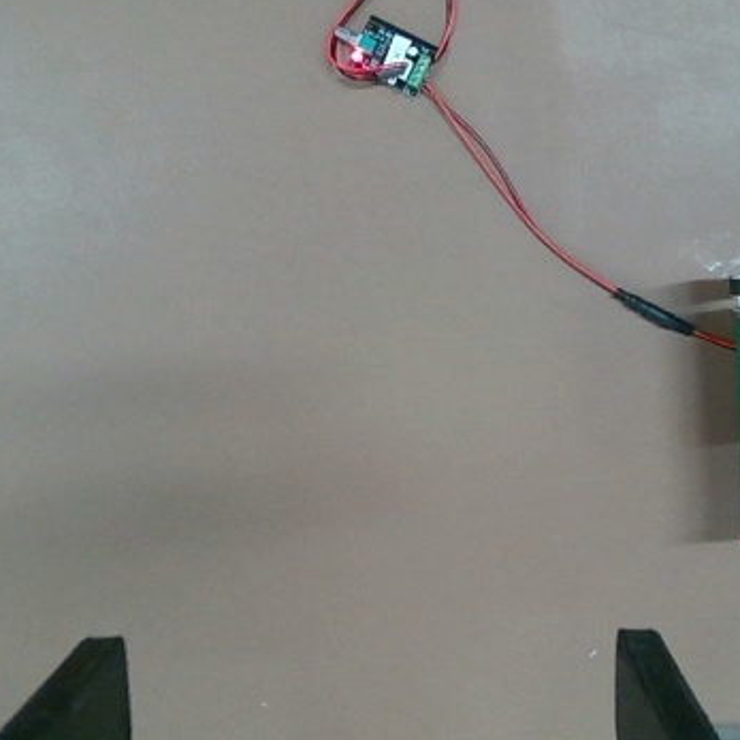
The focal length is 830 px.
I'd like the distance from the camera to the small circuit board at (401, 58). (Unit: inches)
21.0
